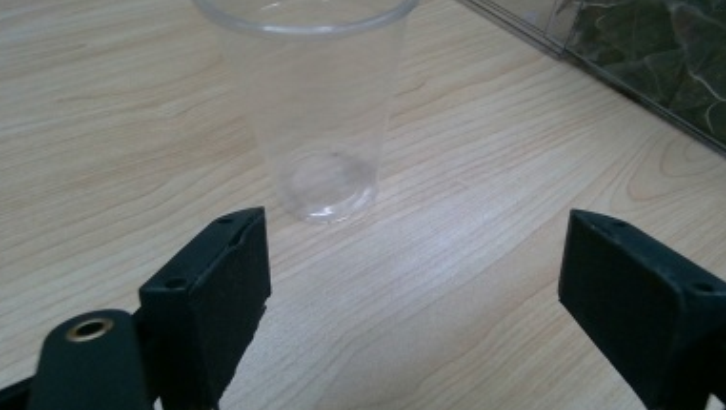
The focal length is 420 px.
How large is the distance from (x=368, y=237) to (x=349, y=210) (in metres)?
0.01

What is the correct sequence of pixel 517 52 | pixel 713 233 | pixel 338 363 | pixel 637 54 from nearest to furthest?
pixel 338 363
pixel 713 233
pixel 637 54
pixel 517 52

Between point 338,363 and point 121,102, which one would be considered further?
point 121,102

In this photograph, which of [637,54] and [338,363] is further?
[637,54]

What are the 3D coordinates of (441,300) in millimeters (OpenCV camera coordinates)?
(31, 37, 161)

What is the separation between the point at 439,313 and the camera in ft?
0.52

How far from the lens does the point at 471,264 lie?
171 millimetres

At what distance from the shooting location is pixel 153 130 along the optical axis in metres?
0.22

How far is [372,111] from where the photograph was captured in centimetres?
14.1

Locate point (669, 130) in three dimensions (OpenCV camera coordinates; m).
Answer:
(0.175, -0.042, 0.230)

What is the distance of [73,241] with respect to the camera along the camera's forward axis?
177mm

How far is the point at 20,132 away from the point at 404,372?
9.08 inches

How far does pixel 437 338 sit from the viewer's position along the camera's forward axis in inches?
5.94

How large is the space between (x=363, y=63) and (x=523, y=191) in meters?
0.11

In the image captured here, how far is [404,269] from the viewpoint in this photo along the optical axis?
17.0 centimetres

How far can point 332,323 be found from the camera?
0.15 metres

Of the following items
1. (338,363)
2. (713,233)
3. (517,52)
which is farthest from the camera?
(517,52)

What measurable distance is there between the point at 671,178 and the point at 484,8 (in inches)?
7.22

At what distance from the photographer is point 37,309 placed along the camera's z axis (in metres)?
0.16

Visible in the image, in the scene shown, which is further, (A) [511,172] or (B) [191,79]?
(B) [191,79]

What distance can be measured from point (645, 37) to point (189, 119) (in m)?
0.26

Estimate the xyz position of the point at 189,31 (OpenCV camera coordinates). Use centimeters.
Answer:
(-12.0, -12.1, 29.2)
